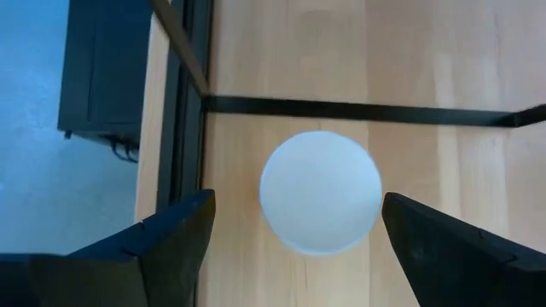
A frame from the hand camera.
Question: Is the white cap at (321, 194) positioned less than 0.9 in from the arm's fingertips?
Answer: yes

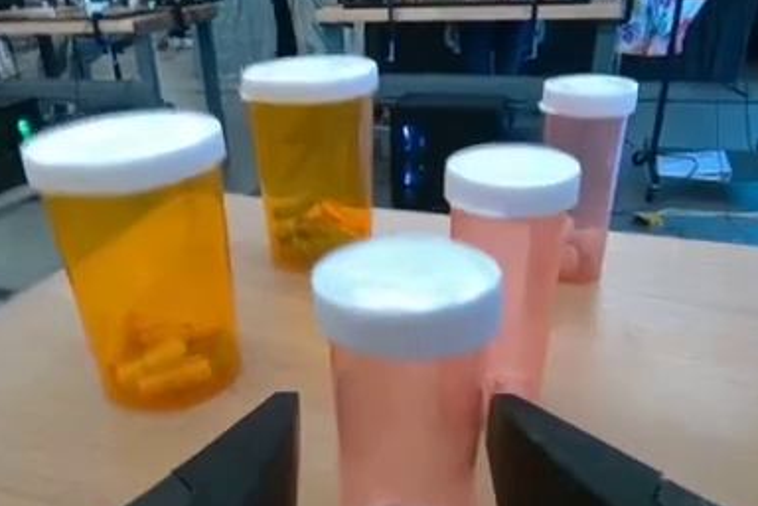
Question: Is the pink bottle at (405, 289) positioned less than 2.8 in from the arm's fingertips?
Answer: yes

